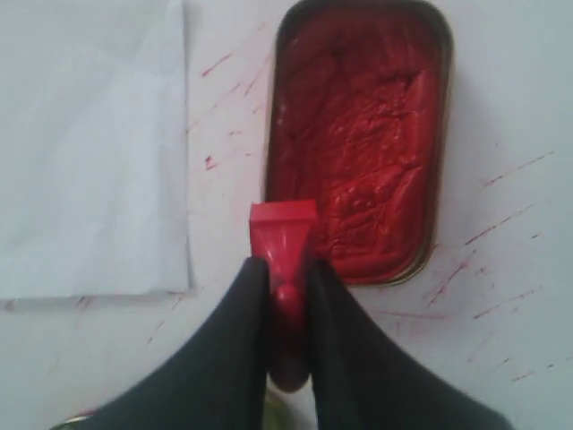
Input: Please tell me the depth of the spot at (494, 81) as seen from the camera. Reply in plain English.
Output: Relative to the camera, the spot at (494, 81) sits at a depth of 8.7in.
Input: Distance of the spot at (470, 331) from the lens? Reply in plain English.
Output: The spot at (470, 331) sits 9.1in from the camera.
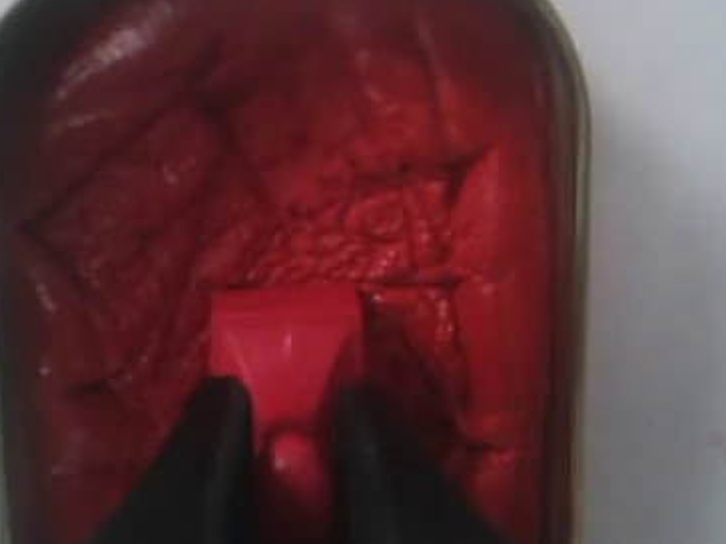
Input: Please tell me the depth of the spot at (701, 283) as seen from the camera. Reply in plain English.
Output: Relative to the camera, the spot at (701, 283) sits at a depth of 6.2in.
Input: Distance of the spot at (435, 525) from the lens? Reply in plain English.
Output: The spot at (435, 525) sits 3.4in from the camera.
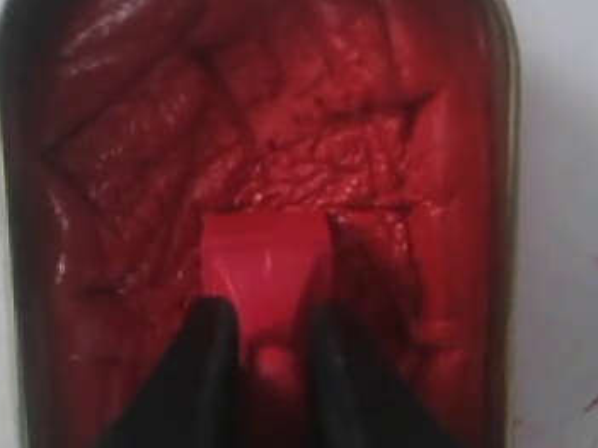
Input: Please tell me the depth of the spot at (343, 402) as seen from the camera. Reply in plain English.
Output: Relative to the camera, the spot at (343, 402) sits at a depth of 3.6in.
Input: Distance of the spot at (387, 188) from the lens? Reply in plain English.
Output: The spot at (387, 188) sits 4.9in from the camera.
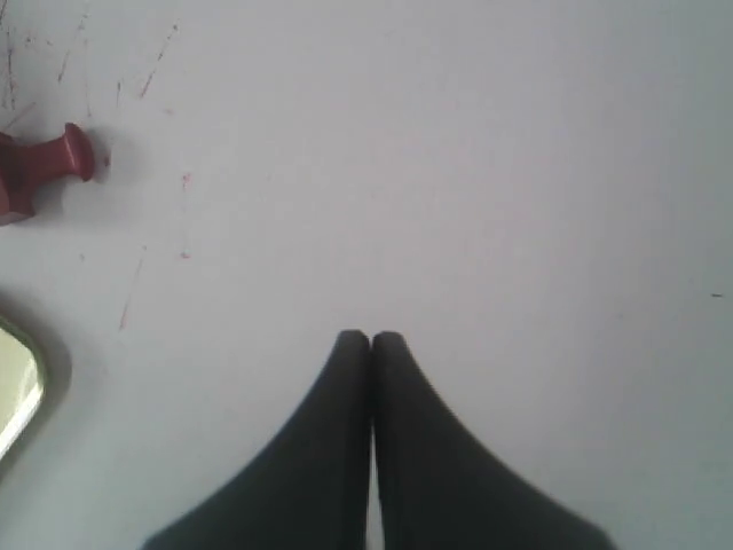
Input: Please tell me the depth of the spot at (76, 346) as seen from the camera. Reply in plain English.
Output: Relative to the camera, the spot at (76, 346) sits at a depth of 10.7in.
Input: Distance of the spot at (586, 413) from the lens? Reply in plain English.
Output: The spot at (586, 413) sits 10.3in from the camera.
